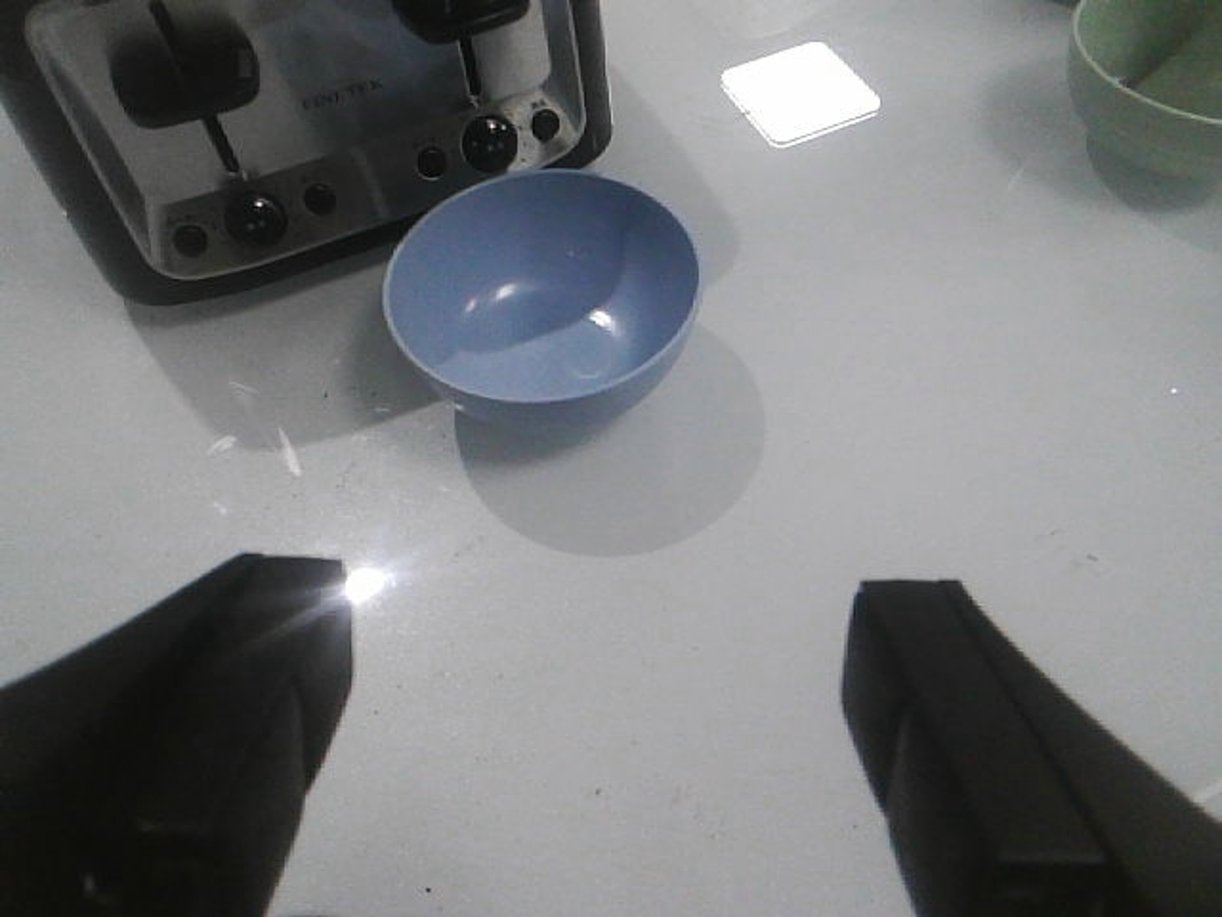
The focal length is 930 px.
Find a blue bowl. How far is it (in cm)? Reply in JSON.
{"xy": [541, 295], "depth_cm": 45.2}
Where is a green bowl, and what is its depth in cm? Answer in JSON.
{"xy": [1142, 56], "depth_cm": 52.3}
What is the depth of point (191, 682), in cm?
8.5
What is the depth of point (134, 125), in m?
0.367
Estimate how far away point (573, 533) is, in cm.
38.4
